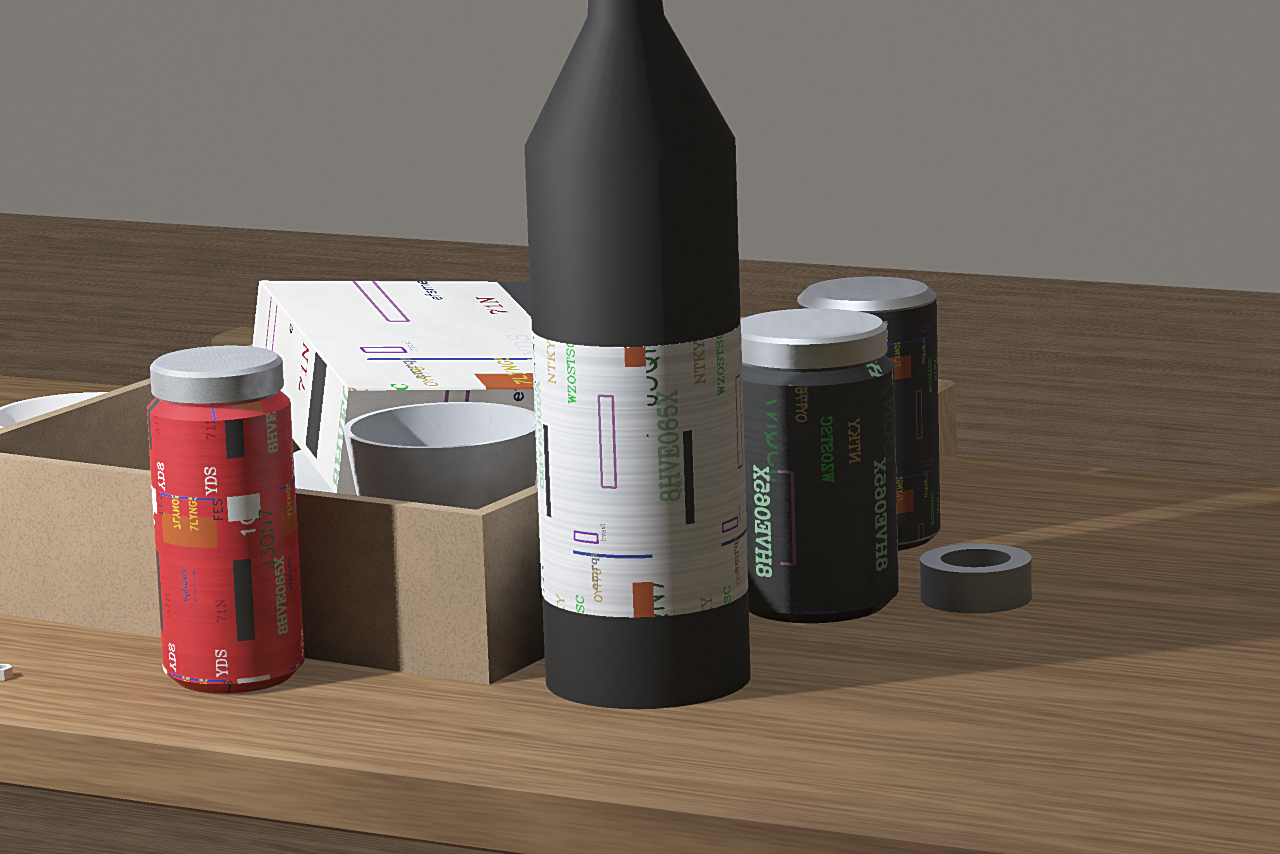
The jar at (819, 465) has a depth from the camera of 6.0 feet.
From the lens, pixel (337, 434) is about 6.3 feet away.
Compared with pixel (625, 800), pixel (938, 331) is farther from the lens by 15.5 feet.
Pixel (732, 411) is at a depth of 5.6 feet.
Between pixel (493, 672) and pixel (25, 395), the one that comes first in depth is pixel (493, 672).
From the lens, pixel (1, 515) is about 6.2 feet away.
